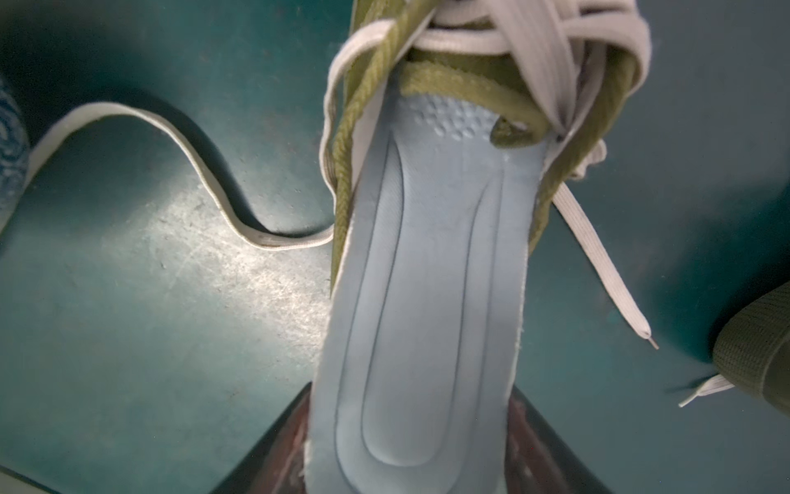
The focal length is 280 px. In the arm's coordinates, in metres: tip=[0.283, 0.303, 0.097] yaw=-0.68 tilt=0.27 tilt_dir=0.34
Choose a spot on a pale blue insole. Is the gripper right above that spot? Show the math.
Pale blue insole: at (428, 278)
Where the gripper would land: (413, 403)
Error right in the picture ≈ 0.004 m
Error up in the picture ≈ 0.043 m
Picture right, in the arm's axes = (cos(yaw), sin(yaw)) = (cos(-0.68), sin(-0.68)) = (0.778, -0.629)
Picture up, in the arm's axes = (-sin(yaw), cos(yaw)) = (0.629, 0.778)
Move = error right × picture right + error up × picture up = 0.004 × (0.778, -0.629) + 0.043 × (0.629, 0.778) = (0.030, 0.031) m
Goal = tip + move = (0.283, 0.303) + (0.030, 0.031) = (0.313, 0.334) m
Length of the move = √(0.030² + 0.031²) = 0.043 m
Lined up (within 0.02 m)? 0.043 ≥ 0.02, so no
